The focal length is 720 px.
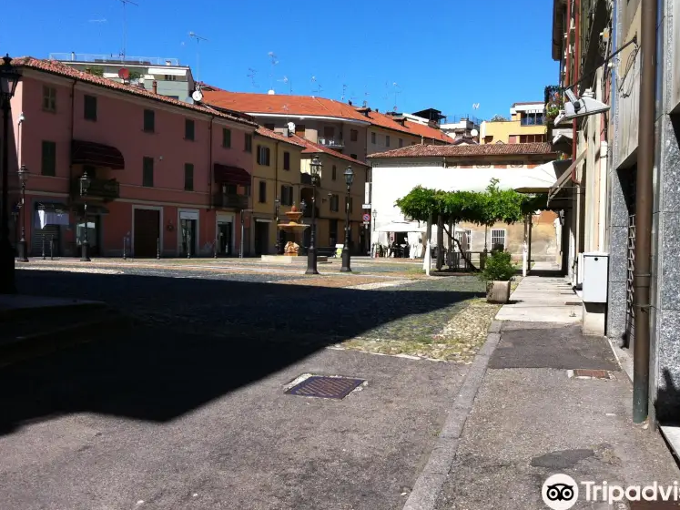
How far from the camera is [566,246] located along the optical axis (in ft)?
87.1

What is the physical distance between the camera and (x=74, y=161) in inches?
1500

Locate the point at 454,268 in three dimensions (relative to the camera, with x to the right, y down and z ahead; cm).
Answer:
(468, 54, 2936)

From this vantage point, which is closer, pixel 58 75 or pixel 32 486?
pixel 32 486

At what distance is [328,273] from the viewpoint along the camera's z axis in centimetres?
2526

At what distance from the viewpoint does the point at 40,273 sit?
19960 mm

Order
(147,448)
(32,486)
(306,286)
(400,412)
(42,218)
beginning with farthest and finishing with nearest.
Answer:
(42,218) → (306,286) → (400,412) → (147,448) → (32,486)

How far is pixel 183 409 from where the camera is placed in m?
5.44

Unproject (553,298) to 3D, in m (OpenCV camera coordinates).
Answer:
(4.39, 0.89, 14.75)

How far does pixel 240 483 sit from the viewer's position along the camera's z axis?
3.93 metres

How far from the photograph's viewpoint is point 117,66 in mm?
63707

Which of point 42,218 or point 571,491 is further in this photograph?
point 42,218

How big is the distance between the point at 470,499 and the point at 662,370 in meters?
1.85

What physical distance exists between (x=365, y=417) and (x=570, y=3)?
22838mm

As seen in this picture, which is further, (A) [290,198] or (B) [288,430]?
(A) [290,198]

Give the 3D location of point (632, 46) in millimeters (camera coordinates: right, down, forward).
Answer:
(2809, -2000, 6936)

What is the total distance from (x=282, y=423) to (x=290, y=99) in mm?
73955

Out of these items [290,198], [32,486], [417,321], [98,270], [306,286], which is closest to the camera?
[32,486]

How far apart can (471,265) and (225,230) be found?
2517 centimetres

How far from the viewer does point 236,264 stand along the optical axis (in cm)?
3254

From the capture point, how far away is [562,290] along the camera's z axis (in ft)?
56.2

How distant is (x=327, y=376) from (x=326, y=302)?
711 centimetres

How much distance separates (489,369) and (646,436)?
2506 mm
